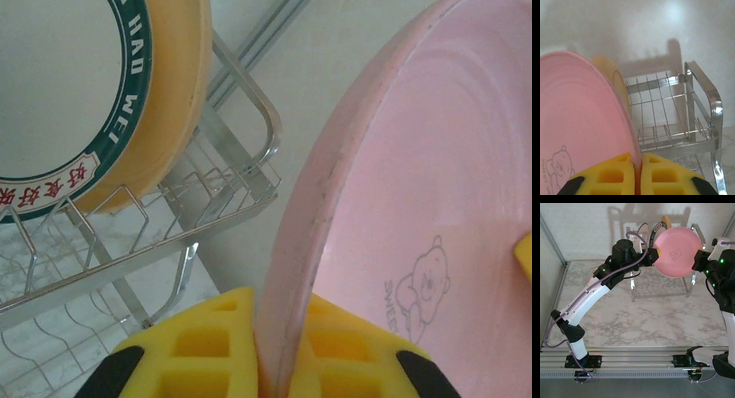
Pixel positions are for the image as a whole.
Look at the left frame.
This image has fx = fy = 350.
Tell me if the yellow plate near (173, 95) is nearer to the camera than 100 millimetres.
nope
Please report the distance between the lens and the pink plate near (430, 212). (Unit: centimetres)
approximately 15.1 centimetres
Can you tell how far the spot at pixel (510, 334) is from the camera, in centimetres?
approximately 18.5 centimetres
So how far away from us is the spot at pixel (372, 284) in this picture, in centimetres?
approximately 13.2 centimetres
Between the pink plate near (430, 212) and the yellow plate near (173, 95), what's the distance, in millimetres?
approximately 131 millimetres
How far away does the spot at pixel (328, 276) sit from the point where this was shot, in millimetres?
approximately 116 millimetres
